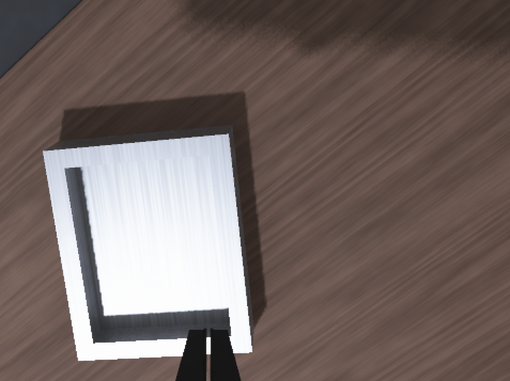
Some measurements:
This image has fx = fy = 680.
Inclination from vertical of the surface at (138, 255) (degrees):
90 degrees
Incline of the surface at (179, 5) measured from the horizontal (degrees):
0 degrees
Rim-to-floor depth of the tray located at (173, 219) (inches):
0.5 inches
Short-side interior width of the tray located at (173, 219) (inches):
2.1 inches
